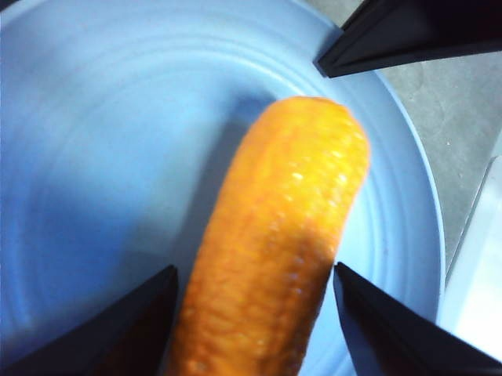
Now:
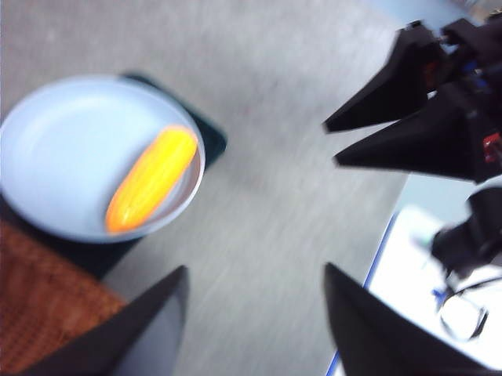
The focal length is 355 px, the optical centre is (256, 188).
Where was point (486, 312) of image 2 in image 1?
out of view
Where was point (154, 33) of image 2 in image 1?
out of view
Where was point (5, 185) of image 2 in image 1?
out of view
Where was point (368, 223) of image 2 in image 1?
[457, 179]
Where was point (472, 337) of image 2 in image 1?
out of view
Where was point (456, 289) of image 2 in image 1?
out of view
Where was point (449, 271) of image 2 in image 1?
out of view
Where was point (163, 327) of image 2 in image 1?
on the gripper
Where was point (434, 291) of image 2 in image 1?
out of view
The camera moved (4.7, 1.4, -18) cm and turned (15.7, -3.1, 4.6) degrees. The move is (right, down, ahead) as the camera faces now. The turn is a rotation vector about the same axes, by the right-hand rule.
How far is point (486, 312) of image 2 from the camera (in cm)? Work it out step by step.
Same point in image 1: out of view, so can't triangulate
Estimated depth ~ 46.2 cm
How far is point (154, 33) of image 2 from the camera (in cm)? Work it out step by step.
Same point in image 1: out of view, so can't triangulate
Estimated depth ~ 52.7 cm
